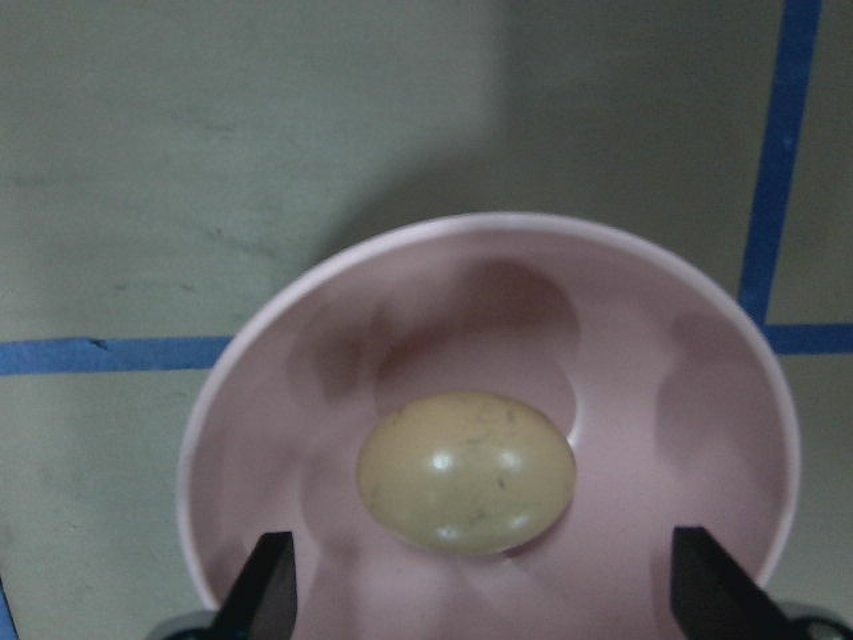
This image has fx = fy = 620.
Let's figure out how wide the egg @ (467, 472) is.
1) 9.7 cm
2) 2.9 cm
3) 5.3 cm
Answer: 3
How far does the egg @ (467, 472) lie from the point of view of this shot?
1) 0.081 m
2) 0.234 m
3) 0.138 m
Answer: 3
